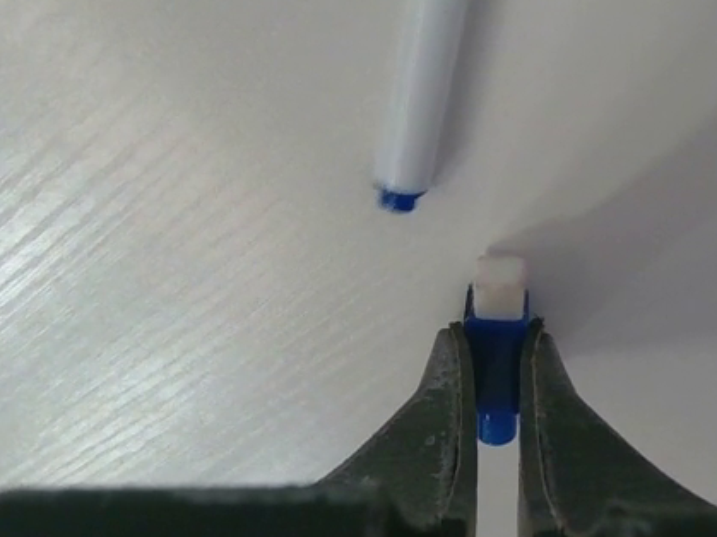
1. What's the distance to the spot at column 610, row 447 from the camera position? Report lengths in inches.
3.3 in
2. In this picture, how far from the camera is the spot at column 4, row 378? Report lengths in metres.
0.188 m
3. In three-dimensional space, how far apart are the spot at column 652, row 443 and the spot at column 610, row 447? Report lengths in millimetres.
81 mm
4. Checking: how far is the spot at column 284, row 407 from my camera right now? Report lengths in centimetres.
17.3 cm
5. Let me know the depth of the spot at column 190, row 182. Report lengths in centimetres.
14.9 cm
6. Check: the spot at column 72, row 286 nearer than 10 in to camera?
Yes
